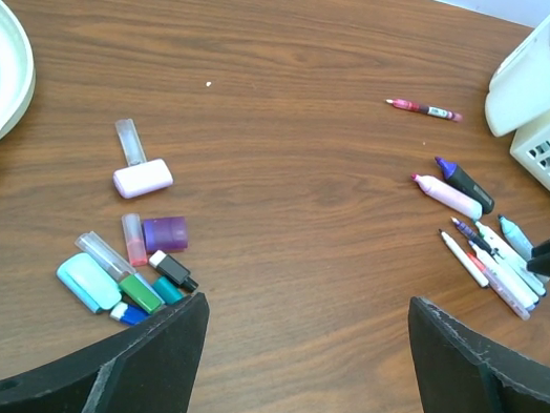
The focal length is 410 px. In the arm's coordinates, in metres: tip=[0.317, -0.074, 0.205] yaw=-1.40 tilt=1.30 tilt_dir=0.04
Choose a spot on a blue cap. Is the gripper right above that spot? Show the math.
Blue cap: at (83, 275)
Spot straight below the gripper: (207, 367)
Gap right in the picture ≈ -0.093 m
Gap up in the picture ≈ 0.051 m
Picture right, in the arm's axes = (cos(yaw), sin(yaw)) = (cos(-1.40), sin(-1.40)) = (0.170, -0.985)
Picture up, in the arm's axes = (-sin(yaw), cos(yaw)) = (0.985, 0.170)
Move = gap right × picture right + gap up × picture up = -0.093 × (0.170, -0.985) + 0.051 × (0.985, 0.170) = (0.034, 0.100) m
Target = tip + move = (0.317, -0.074) + (0.034, 0.100) = (0.351, 0.026) m
Length of the move = √(0.034² + 0.100²) = 0.106 m
Lined up (within 0.02 m)? 0.106 ≥ 0.02, so no
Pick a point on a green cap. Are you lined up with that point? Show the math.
Green cap: at (146, 298)
Spot straight below the gripper: (207, 367)
Gap right in the picture ≈ -0.051 m
Gap up in the picture ≈ 0.041 m
Picture right, in the arm's axes = (cos(yaw), sin(yaw)) = (cos(-1.40), sin(-1.40)) = (0.170, -0.985)
Picture up, in the arm's axes = (-sin(yaw), cos(yaw)) = (0.985, 0.170)
Move = gap right × picture right + gap up × picture up = -0.051 × (0.170, -0.985) + 0.041 × (0.985, 0.170) = (0.032, 0.057) m
Target = tip + move = (0.317, -0.074) + (0.032, 0.057) = (0.349, -0.017) m
Length of the move = √(0.032² + 0.057²) = 0.065 m
Lined up (within 0.02 m)? 0.065 ≥ 0.02, so no
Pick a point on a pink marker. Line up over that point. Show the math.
Pink marker: at (435, 188)
Spot straight below the gripper: (207, 367)
Gap right in the picture ≈ 0.232 m
Gap up in the picture ≈ 0.210 m
Picture right, in the arm's axes = (cos(yaw), sin(yaw)) = (cos(-1.40), sin(-1.40)) = (0.170, -0.985)
Picture up, in the arm's axes = (-sin(yaw), cos(yaw)) = (0.985, 0.170)
Move = gap right × picture right + gap up × picture up = 0.232 × (0.170, -0.985) + 0.210 × (0.985, 0.170) = (0.246, -0.193) m
Target = tip + move = (0.317, -0.074) + (0.246, -0.193) = (0.563, -0.267) m
Length of the move = √(0.246² + (-0.193)²) = 0.313 m
Lined up already (within 0.02 m)? 0.313 ≥ 0.02, so no
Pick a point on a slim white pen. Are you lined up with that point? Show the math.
Slim white pen: at (522, 295)
Spot straight below the gripper: (207, 367)
Gap right in the picture ≈ 0.348 m
Gap up in the picture ≈ 0.096 m
Picture right, in the arm's axes = (cos(yaw), sin(yaw)) = (cos(-1.40), sin(-1.40)) = (0.170, -0.985)
Picture up, in the arm's axes = (-sin(yaw), cos(yaw)) = (0.985, 0.170)
Move = gap right × picture right + gap up × picture up = 0.348 × (0.170, -0.985) + 0.096 × (0.985, 0.170) = (0.154, -0.326) m
Target = tip + move = (0.317, -0.074) + (0.154, -0.326) = (0.471, -0.400) m
Length of the move = √(0.154² + (-0.326)²) = 0.361 m
Lined up (within 0.02 m)? 0.361 ≥ 0.02, so no
